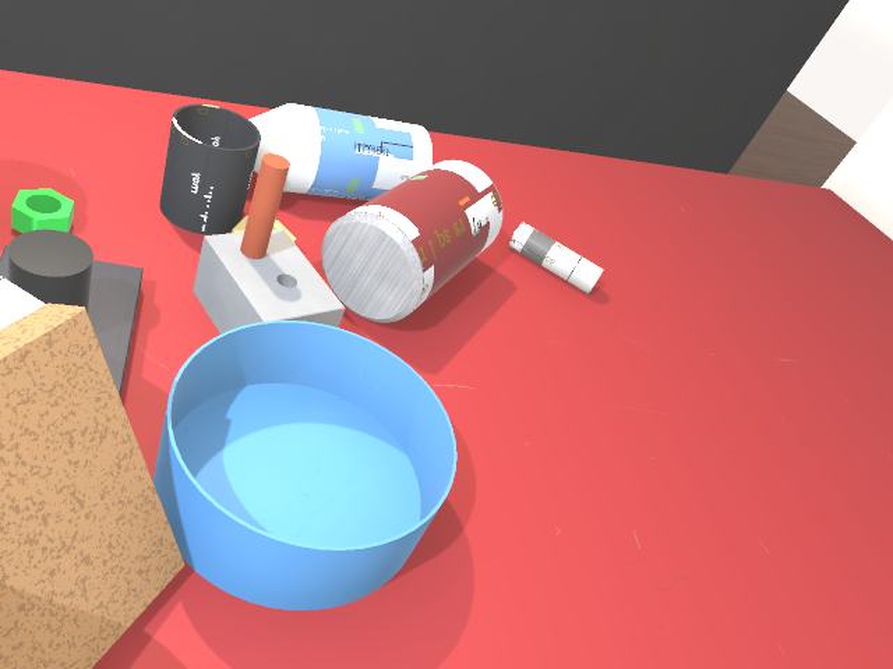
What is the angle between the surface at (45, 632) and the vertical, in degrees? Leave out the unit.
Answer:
30
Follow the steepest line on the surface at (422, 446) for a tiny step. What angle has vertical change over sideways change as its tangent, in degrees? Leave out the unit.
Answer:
90
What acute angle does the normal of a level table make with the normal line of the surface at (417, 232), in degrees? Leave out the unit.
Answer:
24
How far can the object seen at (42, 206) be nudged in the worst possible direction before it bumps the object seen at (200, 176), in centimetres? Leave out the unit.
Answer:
5
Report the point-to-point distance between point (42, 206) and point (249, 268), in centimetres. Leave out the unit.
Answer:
12
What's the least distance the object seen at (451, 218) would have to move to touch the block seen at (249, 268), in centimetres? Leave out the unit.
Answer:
2
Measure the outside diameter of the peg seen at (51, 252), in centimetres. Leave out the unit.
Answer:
3
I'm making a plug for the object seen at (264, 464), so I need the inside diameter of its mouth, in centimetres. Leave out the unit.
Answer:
12
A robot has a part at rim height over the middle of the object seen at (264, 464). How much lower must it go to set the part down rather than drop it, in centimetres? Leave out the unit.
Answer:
4
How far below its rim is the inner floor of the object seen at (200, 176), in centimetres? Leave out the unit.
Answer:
5
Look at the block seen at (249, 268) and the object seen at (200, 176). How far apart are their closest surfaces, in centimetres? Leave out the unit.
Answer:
4
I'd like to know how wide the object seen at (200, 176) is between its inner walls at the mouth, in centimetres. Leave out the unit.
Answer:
4
